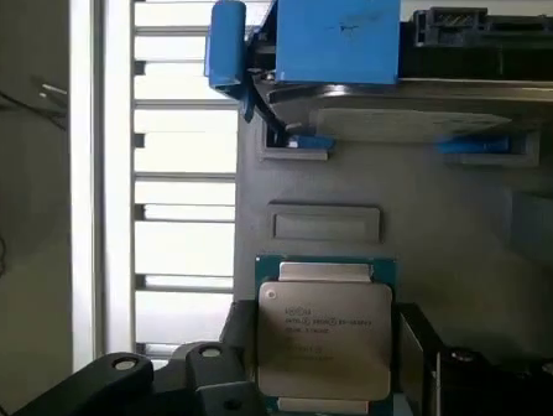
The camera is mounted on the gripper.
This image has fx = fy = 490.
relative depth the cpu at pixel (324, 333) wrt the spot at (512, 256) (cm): -11.1
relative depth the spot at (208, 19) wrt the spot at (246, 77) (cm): 15.4
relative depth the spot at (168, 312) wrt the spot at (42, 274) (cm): -87.5
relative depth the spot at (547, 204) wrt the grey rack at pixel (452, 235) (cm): -4.4
